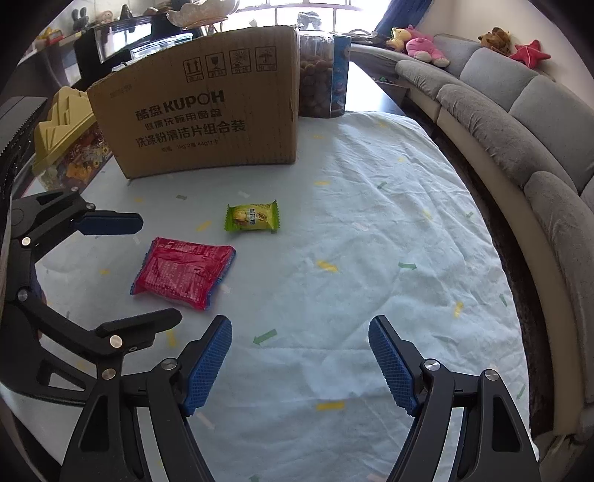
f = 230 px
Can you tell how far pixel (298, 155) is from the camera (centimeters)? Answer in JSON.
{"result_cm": 24.2}

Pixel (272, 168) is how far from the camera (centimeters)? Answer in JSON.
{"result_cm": 22.9}

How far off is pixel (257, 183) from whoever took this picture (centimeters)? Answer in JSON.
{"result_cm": 21.6}

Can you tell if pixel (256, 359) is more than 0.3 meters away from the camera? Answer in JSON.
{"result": false}

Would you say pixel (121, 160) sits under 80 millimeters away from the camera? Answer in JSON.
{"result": false}

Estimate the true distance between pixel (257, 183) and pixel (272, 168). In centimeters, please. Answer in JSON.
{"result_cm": 2.8}

